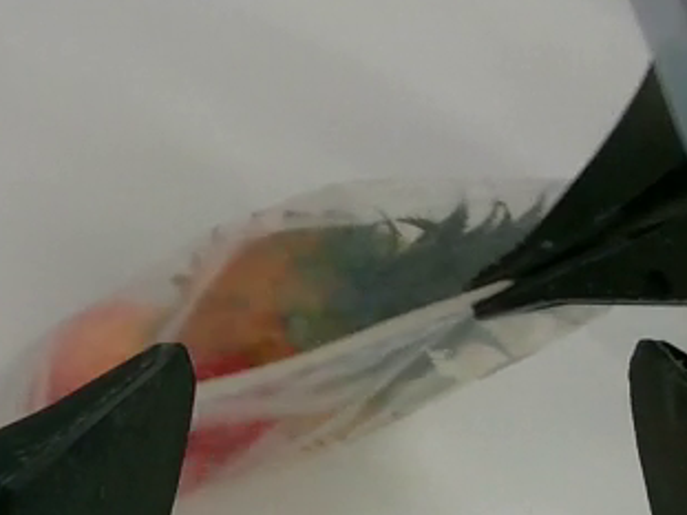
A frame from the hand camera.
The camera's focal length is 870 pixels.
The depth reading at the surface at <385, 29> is 0.608 metres.
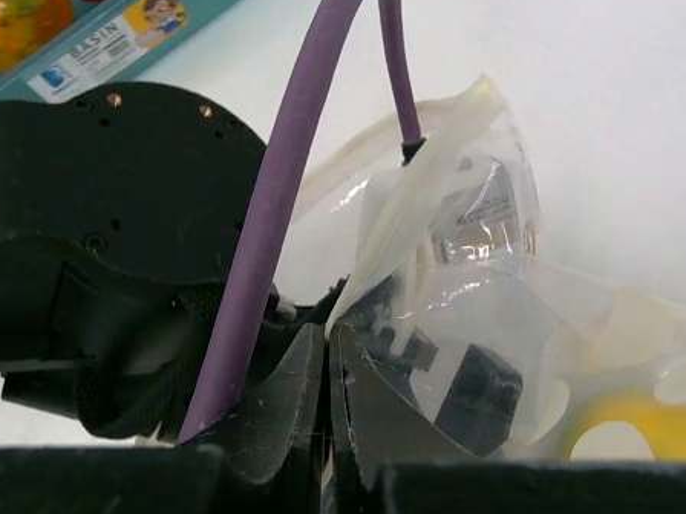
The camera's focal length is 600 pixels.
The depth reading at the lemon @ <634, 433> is 0.300 metres.
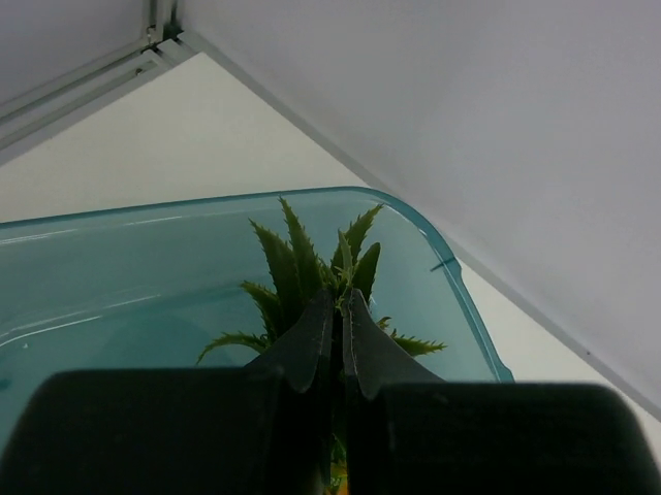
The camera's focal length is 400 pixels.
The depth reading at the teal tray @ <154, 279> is 0.281 metres.
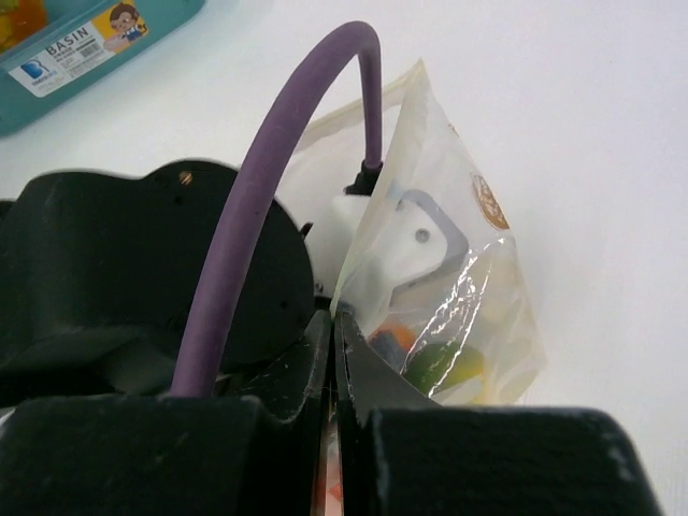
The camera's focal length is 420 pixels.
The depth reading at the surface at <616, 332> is 0.320 metres.
